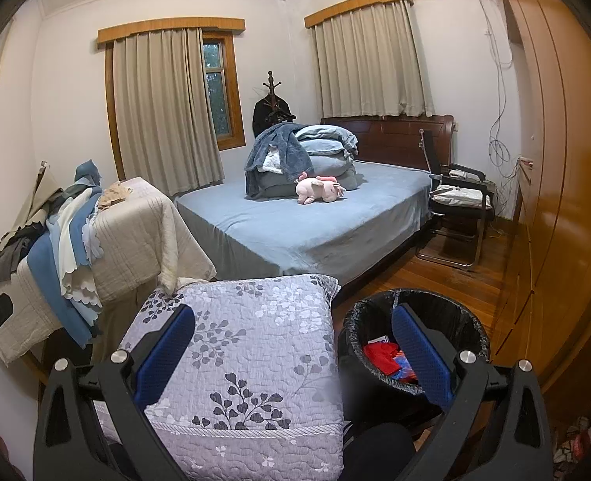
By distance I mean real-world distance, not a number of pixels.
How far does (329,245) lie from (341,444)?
0.866 metres

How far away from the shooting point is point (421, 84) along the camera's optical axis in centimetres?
181.0

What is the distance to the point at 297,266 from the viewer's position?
37.72 inches

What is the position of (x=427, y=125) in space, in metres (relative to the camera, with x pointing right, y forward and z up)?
(1.343, 1.979, 1.169)

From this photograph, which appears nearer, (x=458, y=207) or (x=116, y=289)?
(x=116, y=289)

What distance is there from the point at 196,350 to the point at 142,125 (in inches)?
98.66

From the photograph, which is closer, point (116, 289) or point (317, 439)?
point (317, 439)

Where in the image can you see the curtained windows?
(167, 109)

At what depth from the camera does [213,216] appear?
5.049ft

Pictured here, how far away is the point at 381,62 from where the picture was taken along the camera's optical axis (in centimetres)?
196.7

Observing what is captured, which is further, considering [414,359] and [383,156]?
[383,156]

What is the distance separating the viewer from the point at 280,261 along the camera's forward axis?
0.955 metres

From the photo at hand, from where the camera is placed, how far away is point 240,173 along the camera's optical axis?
298.8 centimetres

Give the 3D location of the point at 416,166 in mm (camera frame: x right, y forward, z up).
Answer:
(1256, 2193, 766)

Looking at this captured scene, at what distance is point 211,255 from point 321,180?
927 mm

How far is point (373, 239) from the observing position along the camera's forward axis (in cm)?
131.2

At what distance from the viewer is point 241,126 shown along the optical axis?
9.290 feet

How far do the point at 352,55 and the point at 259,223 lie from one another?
2.441 metres
